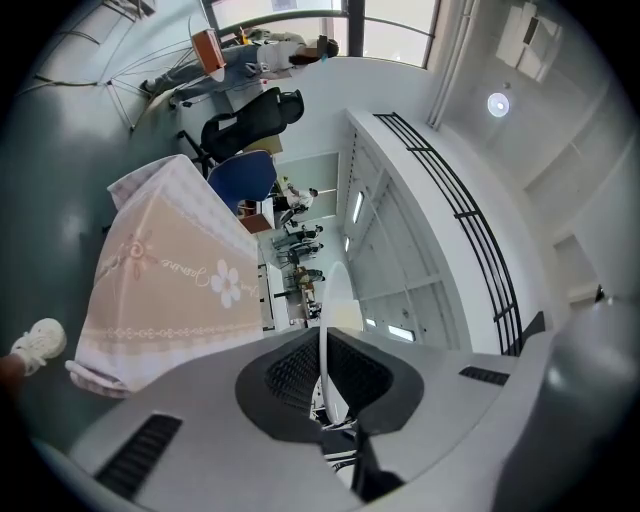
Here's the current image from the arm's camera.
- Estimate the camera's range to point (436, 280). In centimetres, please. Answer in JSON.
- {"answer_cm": 159.6}
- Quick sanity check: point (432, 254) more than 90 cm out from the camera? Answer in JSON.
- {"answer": true}
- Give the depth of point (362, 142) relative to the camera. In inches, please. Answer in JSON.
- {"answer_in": 116.6}
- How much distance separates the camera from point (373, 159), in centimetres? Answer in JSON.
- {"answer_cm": 277.0}
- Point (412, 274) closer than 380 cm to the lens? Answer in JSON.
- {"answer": true}
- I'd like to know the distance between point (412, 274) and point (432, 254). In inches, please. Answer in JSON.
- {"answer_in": 38.4}
